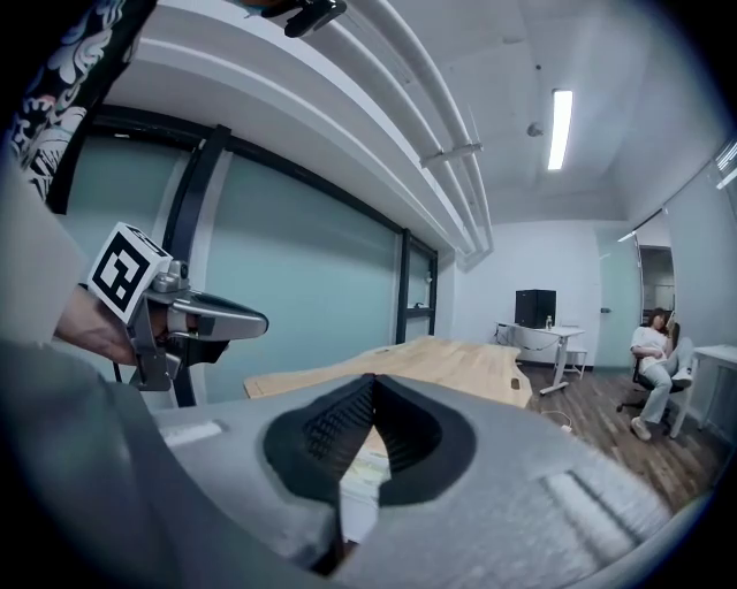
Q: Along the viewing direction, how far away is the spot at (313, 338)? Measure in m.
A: 1.097 m
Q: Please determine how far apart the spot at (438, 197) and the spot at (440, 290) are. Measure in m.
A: 1.423 m
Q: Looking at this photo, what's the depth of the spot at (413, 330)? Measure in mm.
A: 2232 mm
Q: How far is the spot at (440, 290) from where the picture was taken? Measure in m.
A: 2.531 m
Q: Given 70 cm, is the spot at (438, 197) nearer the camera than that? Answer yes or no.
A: no
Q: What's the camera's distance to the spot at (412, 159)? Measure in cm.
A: 108.9 cm
